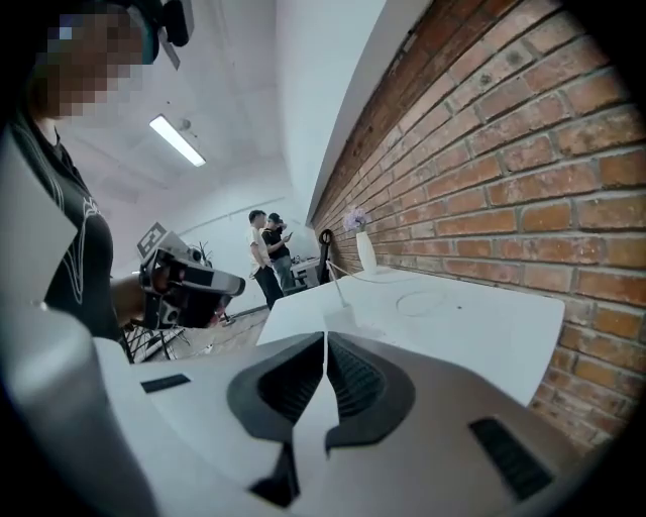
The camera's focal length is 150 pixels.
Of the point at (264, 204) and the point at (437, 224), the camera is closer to the point at (437, 224).
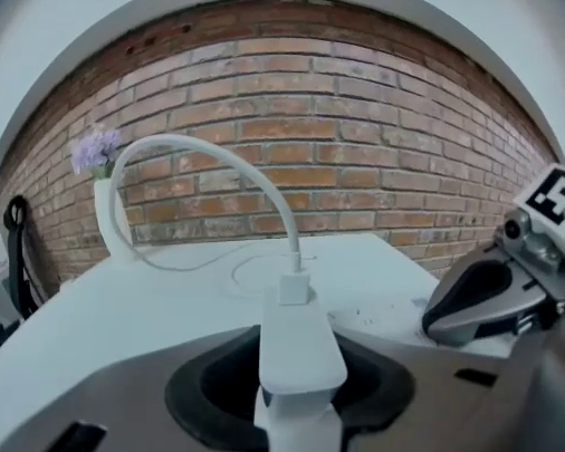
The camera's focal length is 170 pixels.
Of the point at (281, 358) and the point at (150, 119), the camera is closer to the point at (281, 358).
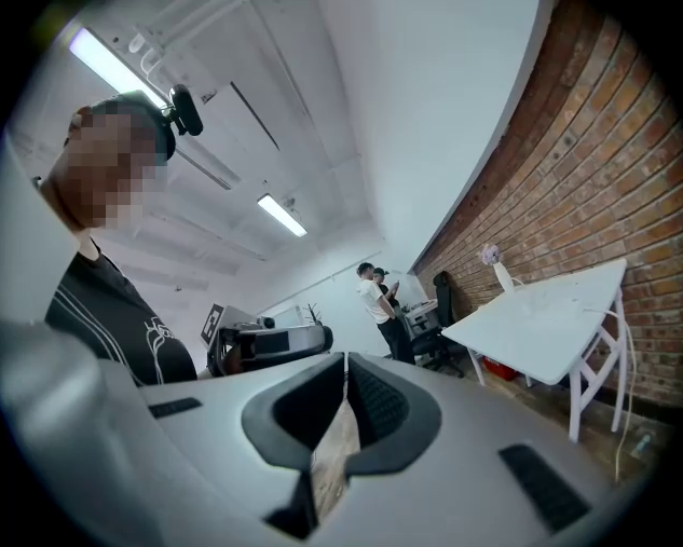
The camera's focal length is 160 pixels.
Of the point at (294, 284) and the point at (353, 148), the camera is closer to the point at (353, 148).
